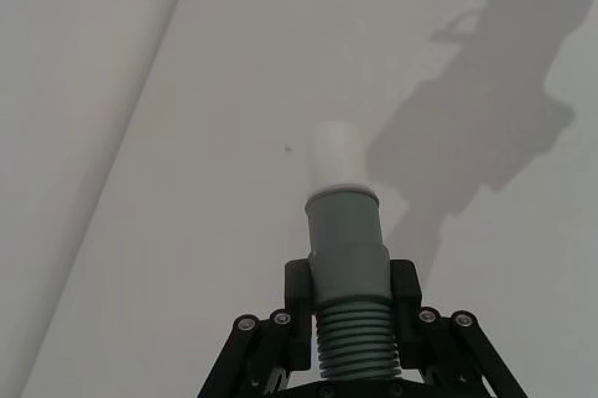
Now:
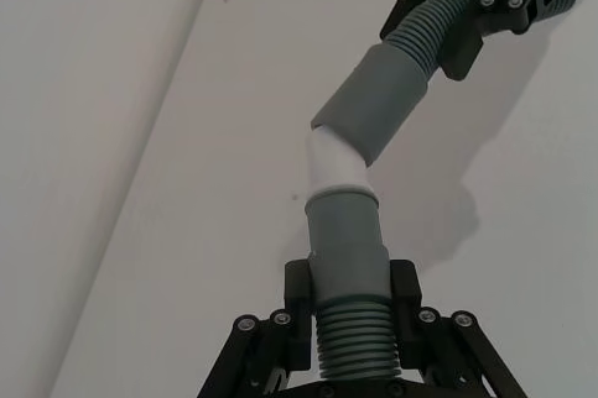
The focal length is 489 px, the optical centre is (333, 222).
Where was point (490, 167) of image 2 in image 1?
[490, 112]
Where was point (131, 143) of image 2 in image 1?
[122, 95]
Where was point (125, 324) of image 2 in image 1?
[113, 274]
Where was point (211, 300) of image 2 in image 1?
[200, 250]
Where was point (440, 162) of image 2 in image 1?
[437, 108]
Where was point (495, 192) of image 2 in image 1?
[494, 137]
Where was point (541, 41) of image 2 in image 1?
out of view
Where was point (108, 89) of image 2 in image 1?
[97, 37]
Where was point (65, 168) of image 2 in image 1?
[52, 117]
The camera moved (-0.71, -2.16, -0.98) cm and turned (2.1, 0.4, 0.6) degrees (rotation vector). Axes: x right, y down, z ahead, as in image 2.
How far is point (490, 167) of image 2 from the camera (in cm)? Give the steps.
In image 1: (490, 112)
Lens distortion: small
Without the rotation = (490, 112) rotated by (-2.1, -0.4, -0.6) degrees = (484, 129)
Parallax in y = 129 − 167 = -38 px
Pixels from centre = 129 − 222 = -93 px
Depth = (focal length × move down − pixels from centre × move ahead) ÷ parallax = (489 × (-2.16) − (-93) × (-0.98)) ÷ (-38) = (-1056.24 − 91.14) ÷ (-38) = -1147.38 ÷ (-38) = 30.2 cm
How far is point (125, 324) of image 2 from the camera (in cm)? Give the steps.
In image 1: (113, 274)
Lens distortion: small
Without the rotation = (113, 274) rotated by (-2.1, -0.4, -0.6) degrees = (108, 295)
Parallax in y = 295 − 324 = -29 px
Pixels from centre = 295 − 222 = 73 px
Depth = (focal length × move down − pixels from centre × move ahead) ÷ parallax = (489 × (-2.16) − 73 × (-0.98)) ÷ (-29) = (-1056.24 − (-71.54)) ÷ (-29) = -984.7 ÷ (-29) = 34.0 cm
